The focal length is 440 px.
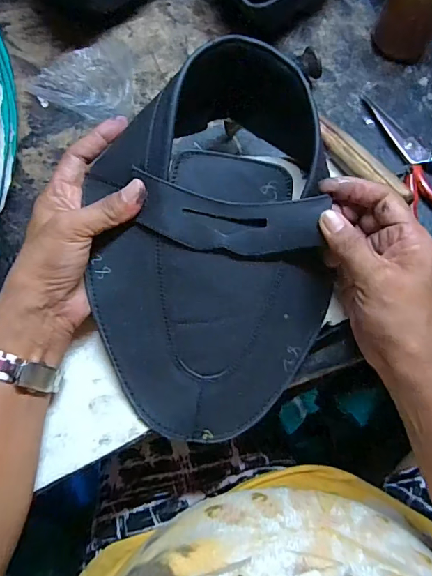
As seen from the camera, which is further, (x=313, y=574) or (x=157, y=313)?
(x=157, y=313)

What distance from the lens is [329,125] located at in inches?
14.34

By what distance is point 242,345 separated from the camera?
1.039 feet

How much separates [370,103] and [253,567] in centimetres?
39.1

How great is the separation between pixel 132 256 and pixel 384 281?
164mm

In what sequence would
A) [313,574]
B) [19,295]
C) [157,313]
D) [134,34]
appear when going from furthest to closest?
1. [134,34]
2. [157,313]
3. [19,295]
4. [313,574]

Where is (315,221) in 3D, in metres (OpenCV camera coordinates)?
(0.068, -0.047, 0.294)

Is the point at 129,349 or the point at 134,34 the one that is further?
the point at 134,34

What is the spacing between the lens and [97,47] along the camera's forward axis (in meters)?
0.424

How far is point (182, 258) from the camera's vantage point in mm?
301

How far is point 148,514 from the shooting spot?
392 millimetres

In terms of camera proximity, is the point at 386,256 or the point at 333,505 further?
the point at 333,505

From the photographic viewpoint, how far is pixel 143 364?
0.314m

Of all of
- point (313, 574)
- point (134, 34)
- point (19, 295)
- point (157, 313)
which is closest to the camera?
point (313, 574)

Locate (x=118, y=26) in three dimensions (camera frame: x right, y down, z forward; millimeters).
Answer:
(-105, -279, 435)

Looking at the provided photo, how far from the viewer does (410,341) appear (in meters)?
0.266

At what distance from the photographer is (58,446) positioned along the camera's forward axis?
0.312 m

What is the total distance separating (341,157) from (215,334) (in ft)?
0.593

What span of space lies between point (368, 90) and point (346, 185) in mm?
199

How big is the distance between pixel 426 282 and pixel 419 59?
30.4 cm

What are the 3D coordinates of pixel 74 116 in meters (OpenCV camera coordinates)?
(-0.135, -0.165, 0.404)

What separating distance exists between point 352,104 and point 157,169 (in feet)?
0.792

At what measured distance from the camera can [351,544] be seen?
0.959ft
